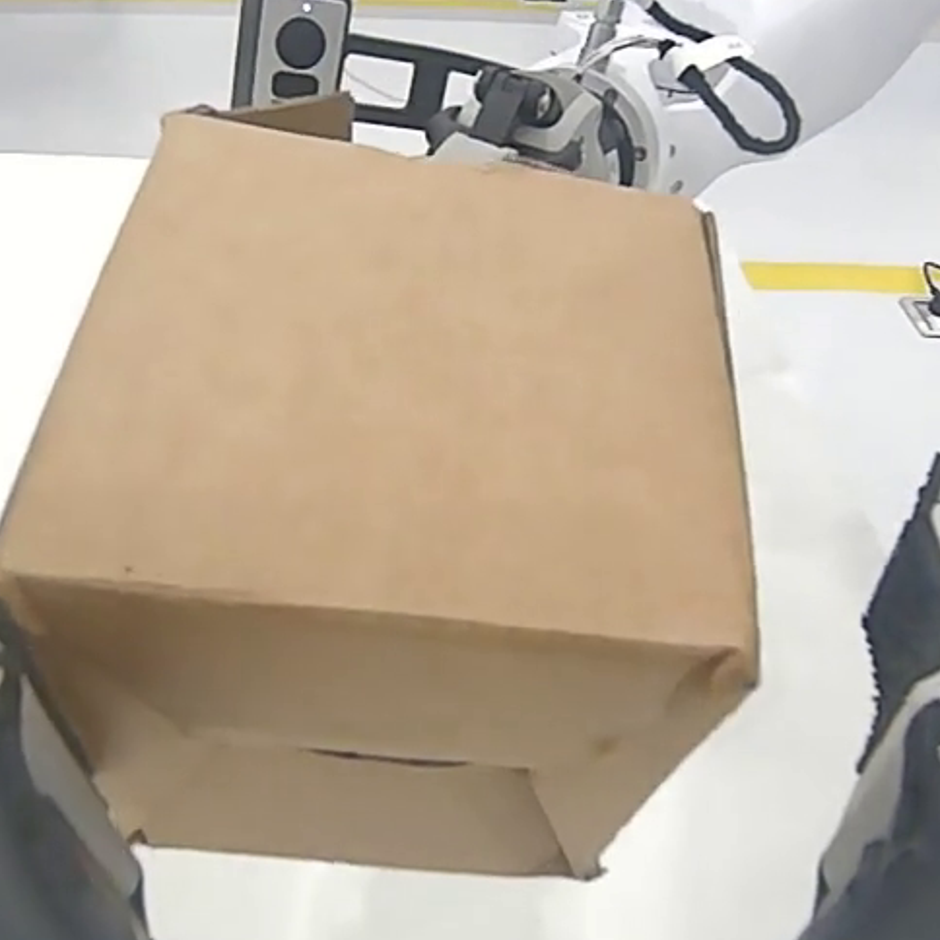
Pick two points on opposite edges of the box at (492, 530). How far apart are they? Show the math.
Actual size ≈ 7.2 cm
Endpoints: (25, 457), (754, 572)
Size in the image = √((754 - 25)² + (572 - 457)²) = 738 px
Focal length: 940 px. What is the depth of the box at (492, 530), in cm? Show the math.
Distance from the camera = focal length × actual size / size in the image = 940 × 7.2 / 738 = 9.2 cm
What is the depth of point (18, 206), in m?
0.67
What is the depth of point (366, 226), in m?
0.12
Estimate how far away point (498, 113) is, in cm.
28.4
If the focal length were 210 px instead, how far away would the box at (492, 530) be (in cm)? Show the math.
Distance from the camera = focal length × actual size / size in the image = 210 × 7.2 / 738 = 2.0 cm
